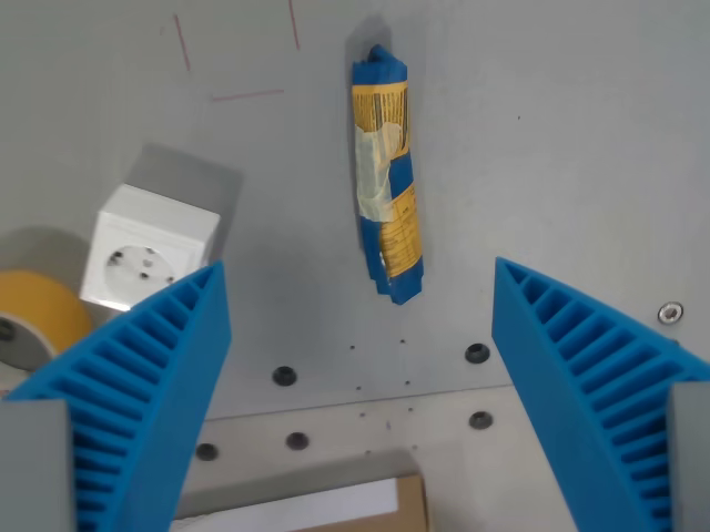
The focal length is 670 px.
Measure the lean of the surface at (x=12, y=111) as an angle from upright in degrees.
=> 90°.
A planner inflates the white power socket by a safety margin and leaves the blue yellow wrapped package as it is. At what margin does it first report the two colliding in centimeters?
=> 8.8 cm.
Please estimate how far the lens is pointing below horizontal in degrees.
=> 64°.
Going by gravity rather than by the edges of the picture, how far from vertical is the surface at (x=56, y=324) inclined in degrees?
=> 4°.
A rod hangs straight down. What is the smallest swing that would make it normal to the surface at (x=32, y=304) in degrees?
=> 86°.
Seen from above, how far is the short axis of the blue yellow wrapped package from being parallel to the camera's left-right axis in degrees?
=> 5°.
